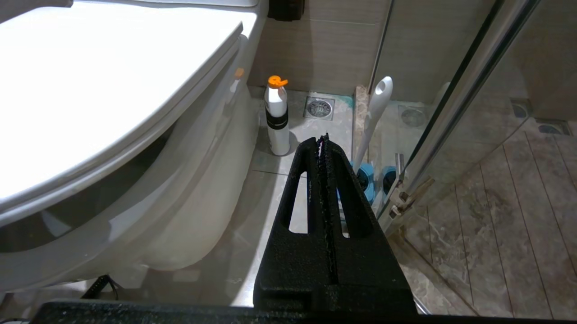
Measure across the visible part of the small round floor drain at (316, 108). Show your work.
True size ≈ 8.1 cm
Opposite edges: (306, 107), (330, 110)
Apparent size = √((330 − 306)² + (110 − 107)²) = 24 px
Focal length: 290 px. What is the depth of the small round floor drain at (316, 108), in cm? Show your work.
Distance = focal length × true size ÷ apparent size = 290 × 8.1 ÷ 24 = 97.9 cm
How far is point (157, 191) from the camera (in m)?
0.359
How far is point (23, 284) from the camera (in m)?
0.312
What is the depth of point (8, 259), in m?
0.322
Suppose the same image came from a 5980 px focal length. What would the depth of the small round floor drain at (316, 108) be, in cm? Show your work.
Distance = focal length × true size ÷ apparent size = 5980 × 8.1 ÷ 24 = 2018.2 cm
